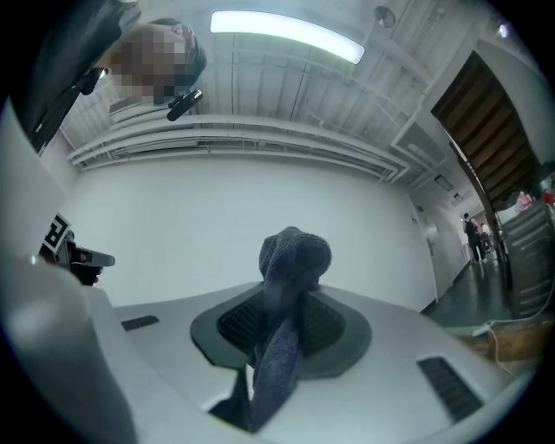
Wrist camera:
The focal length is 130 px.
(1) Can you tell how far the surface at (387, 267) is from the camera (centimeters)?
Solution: 118.6 centimeters.
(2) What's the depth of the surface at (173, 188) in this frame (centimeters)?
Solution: 115.3 centimeters.
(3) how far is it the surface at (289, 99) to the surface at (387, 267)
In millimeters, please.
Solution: 2193 millimeters.
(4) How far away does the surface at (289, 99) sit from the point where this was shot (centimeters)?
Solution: 116.9 centimeters.
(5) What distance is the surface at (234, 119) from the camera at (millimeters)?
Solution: 1067 millimeters.
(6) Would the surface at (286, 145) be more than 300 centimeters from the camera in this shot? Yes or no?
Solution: No.
